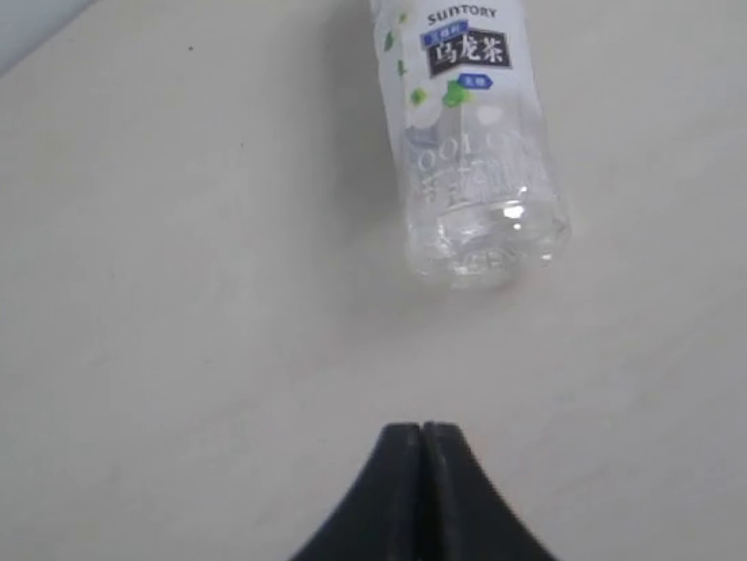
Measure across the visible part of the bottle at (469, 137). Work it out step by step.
Physical size ≈ 6.0 cm
Edge pixels: (393, 150), (545, 125)
Size in pixels = √((545 - 393)² + (150 - 125)²) = 154 px
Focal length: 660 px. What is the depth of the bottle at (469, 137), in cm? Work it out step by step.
Depth = focal length × physical size / size in pixels = 660 × 6.0 / 154 = 25.7 cm
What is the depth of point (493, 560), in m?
0.075
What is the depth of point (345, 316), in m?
0.313
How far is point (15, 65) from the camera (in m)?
0.427
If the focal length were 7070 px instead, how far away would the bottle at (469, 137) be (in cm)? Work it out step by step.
Depth = focal length × physical size / size in pixels = 7070 × 6.0 / 154 = 275.5 cm
